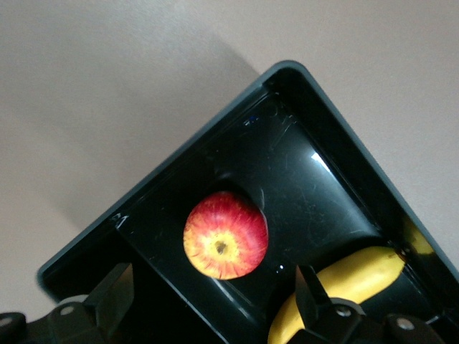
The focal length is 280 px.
**To drag the banana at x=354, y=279 away from the apple, should I pull it rightward in the picture?**
yes

**Is a leftward move in the image the correct choice for getting from the banana to the apple?**
yes

